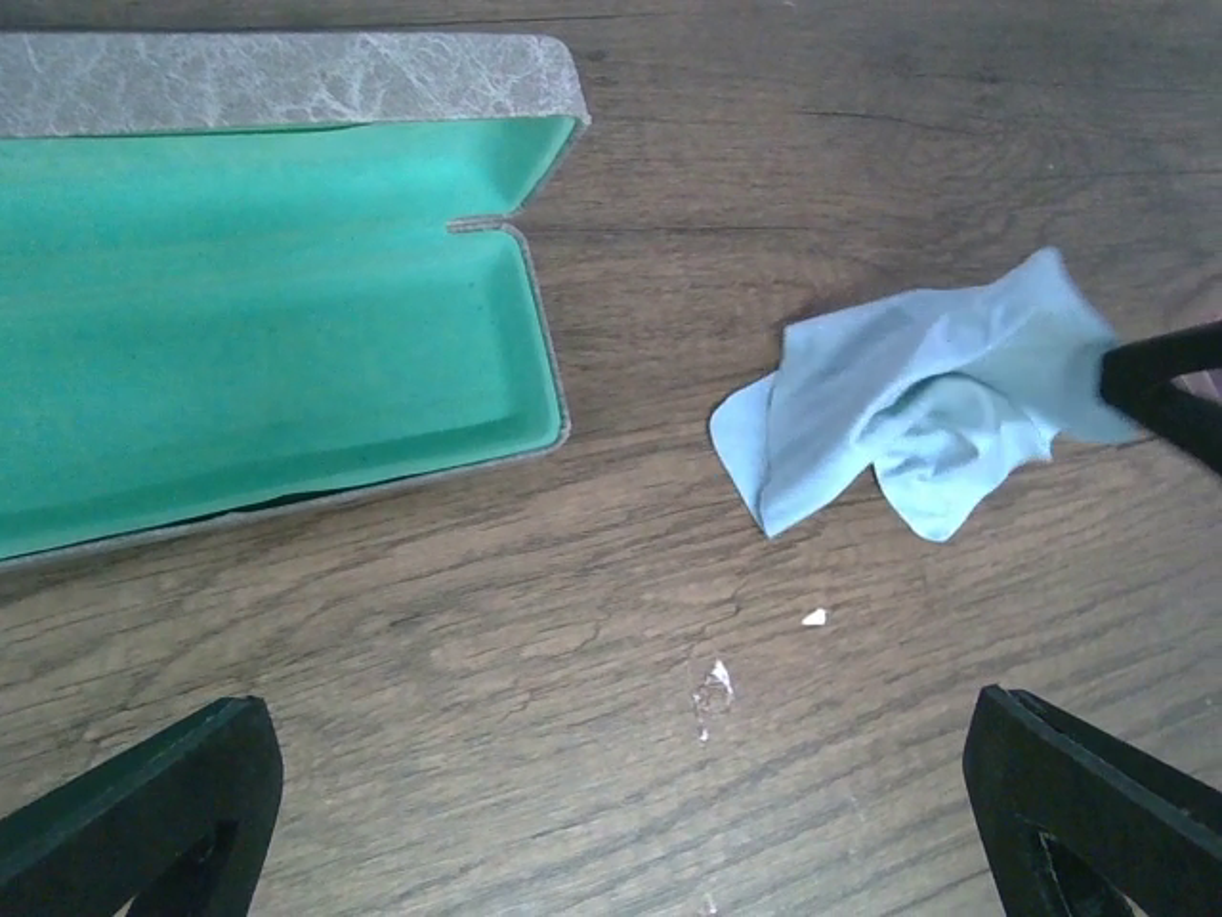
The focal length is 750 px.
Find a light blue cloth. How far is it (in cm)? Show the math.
Location: (944, 390)
Edge pixels: (730, 473), (1096, 364)
Size in pixels = sqrt((1096 - 730)^2 + (473 - 364)^2) = 382 px
True size ≈ 10.8 cm
Distance = focal length * true size / size in pixels = 750 * 10.8 / 382 = 21.2 cm
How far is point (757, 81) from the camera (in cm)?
26.4
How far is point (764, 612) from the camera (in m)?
0.231
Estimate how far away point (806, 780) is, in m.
0.226
